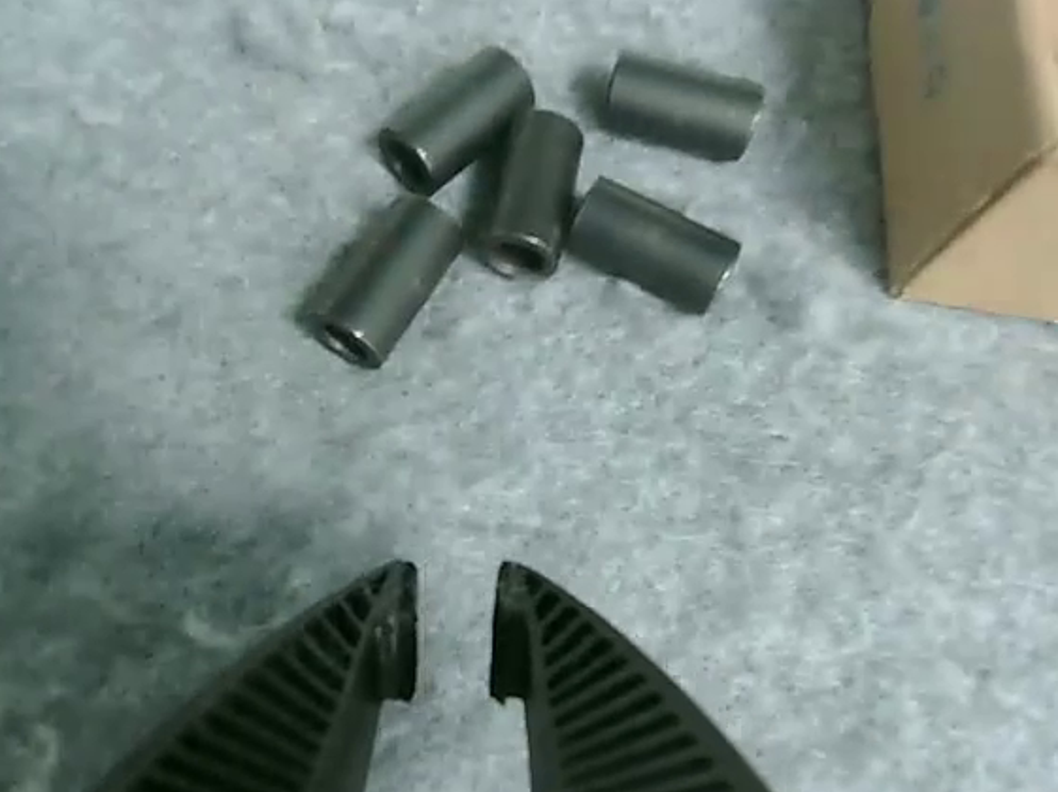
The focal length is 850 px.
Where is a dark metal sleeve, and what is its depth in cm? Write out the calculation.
Location: (444, 129)
Endpoints: (393, 174), (518, 62)
Size in pixels = sqrt((518 - 393)^2 + (174 - 62)^2) = 168 px
Actual size ≈ 3.7 cm
Distance from the camera = focal length * actual size / size in pixels = 850 * 3.7 / 168 = 18.7 cm
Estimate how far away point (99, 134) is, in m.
0.192
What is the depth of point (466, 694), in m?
0.153
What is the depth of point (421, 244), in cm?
17.5
